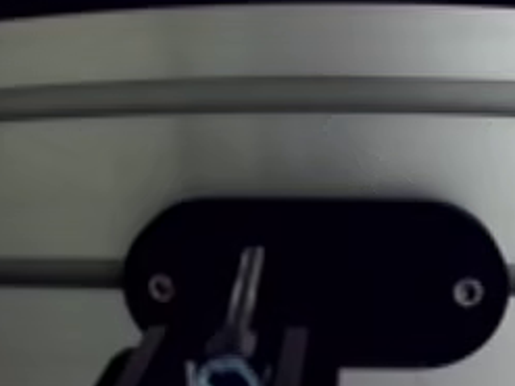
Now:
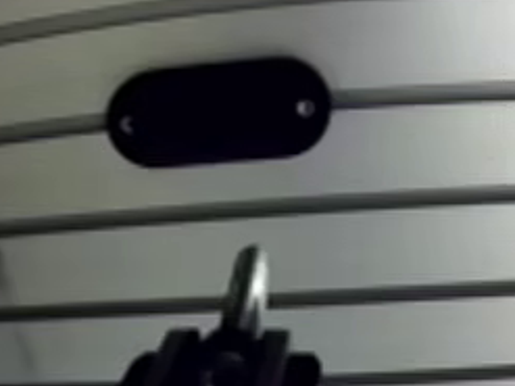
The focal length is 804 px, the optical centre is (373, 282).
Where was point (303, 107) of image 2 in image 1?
[464, 290]
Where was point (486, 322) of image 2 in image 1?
out of view
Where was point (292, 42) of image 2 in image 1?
[446, 178]
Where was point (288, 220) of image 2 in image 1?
out of view
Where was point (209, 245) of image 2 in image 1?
out of view
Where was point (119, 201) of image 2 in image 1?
out of view
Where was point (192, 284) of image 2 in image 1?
out of view
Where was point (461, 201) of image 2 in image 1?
out of view
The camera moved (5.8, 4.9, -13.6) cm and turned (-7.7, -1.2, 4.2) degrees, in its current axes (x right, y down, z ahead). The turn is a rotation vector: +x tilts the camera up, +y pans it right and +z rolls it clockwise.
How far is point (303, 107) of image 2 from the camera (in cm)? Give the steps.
Match in image 1: (464, 290)
Lens distortion: small
Without the rotation = (464, 290) rotated by (7.7, 1.2, -4.2) degrees = (478, 174)
Parallax in x = 478 - 303 = 175 px
Pixels from centre = 478 - 373 = 105 px
Depth = (focal length * move right - pixels from centre * move ahead) / parallax = (804 * 5.8 - 105 * (-13.6)) / 175 = (4663.2 - (-1428)) / 175 = 6091.2 / 175 = 34.8 cm
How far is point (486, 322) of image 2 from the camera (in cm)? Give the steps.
Match in image 1: out of view, so can't triangulate
Estimated depth: about 40.7 cm
